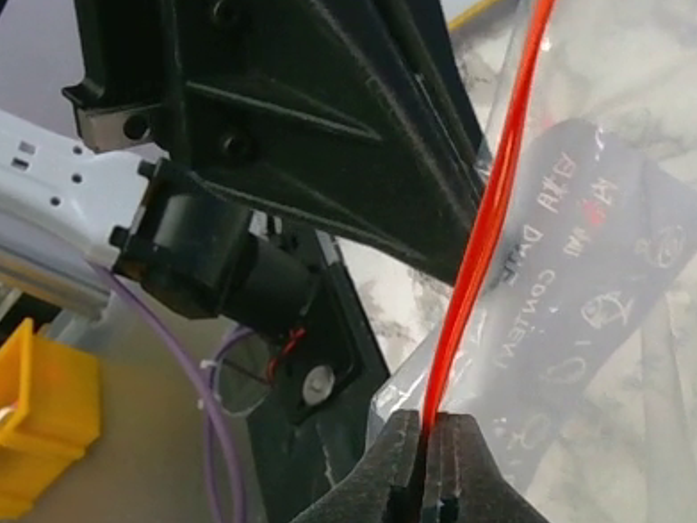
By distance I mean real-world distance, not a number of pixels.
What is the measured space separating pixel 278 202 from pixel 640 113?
0.322 metres

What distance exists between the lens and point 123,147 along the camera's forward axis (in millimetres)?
189

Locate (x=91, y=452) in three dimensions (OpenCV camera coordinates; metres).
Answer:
(-0.237, 0.180, 0.753)

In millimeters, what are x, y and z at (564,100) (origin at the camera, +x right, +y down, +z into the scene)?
(138, -102, 486)

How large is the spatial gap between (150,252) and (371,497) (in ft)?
1.369

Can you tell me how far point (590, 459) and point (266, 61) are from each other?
10.53 inches

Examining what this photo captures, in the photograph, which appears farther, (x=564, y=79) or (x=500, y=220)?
(x=564, y=79)

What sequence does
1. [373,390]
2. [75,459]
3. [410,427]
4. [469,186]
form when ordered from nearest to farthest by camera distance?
1. [410,427]
2. [469,186]
3. [373,390]
4. [75,459]

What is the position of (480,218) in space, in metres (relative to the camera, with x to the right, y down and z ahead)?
(0.026, -0.008, 0.148)

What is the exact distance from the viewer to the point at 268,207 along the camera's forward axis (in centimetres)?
18.0

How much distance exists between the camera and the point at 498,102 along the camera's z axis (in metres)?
0.522

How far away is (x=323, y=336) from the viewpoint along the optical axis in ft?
1.811

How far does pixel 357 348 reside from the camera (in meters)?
0.521

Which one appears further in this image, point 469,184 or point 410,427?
point 469,184

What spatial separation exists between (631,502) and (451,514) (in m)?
0.282

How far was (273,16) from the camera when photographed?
0.169 metres

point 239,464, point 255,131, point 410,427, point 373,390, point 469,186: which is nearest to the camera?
point 410,427

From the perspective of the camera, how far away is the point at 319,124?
0.165 meters

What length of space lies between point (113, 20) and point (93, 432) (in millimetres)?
641

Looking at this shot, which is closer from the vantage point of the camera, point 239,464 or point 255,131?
point 255,131

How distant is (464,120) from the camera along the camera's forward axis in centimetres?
15.7

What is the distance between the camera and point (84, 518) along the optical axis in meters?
0.711
